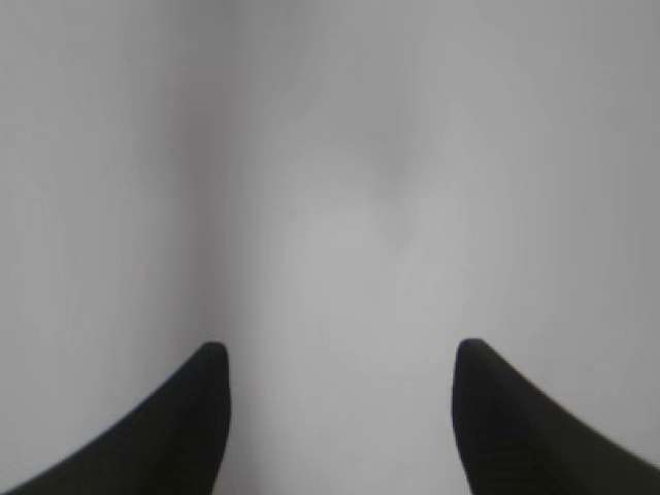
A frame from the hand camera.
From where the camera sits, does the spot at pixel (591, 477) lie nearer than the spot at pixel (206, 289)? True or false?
true
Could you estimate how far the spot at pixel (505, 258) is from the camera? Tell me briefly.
About 30.6 cm.
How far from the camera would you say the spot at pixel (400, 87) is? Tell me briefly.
About 28.9 cm from the camera.
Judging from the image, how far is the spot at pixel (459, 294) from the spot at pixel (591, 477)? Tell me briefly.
24.8 cm or so.
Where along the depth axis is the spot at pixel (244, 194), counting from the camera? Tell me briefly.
30.6 cm, roughly.
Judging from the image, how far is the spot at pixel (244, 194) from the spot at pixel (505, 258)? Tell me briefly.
About 16.2 cm.
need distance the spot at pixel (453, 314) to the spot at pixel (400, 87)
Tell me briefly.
Just about 14.1 cm.
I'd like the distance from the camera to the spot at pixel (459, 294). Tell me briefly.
It's roughly 31.3 cm from the lens.
